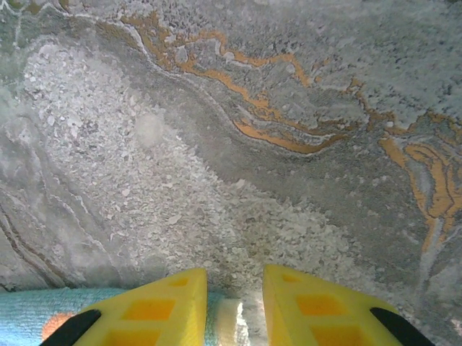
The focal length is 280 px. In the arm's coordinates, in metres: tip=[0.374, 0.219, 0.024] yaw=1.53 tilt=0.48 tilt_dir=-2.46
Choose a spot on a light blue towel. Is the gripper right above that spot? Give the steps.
Light blue towel: pixel (26, 310)
Spot straight below the gripper: (241, 271)
Error right in the picture ≈ -0.095 m
Error up in the picture ≈ -0.026 m
Picture right, in the arm's axes = (cos(yaw), sin(yaw)) = (cos(1.53), sin(1.53)) = (0.041, 0.999)
Picture up, in the arm's axes = (-sin(yaw), cos(yaw)) = (-0.999, 0.041)
Move = error right × picture right + error up × picture up = -0.095 × (0.041, 0.999) + (-0.026) × (-0.999, 0.041) = (0.022, -0.096) m
New position = tip + move = (0.374, 0.219) + (0.022, -0.096) = (0.396, 0.123) m
Length of the move = √(0.022² + (-0.096)²) = 0.098 m
Lined up (within 0.02 m)? 0.098 ≥ 0.02, so no
